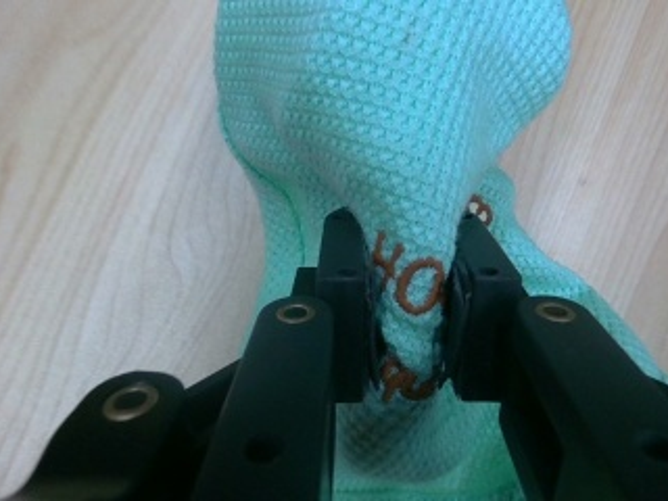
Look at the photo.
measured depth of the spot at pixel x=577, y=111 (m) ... 0.160
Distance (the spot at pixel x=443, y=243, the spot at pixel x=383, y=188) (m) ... 0.016
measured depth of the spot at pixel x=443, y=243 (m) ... 0.088
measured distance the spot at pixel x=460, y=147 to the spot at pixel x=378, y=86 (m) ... 0.020
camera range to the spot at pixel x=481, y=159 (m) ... 0.096
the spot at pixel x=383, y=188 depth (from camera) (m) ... 0.088
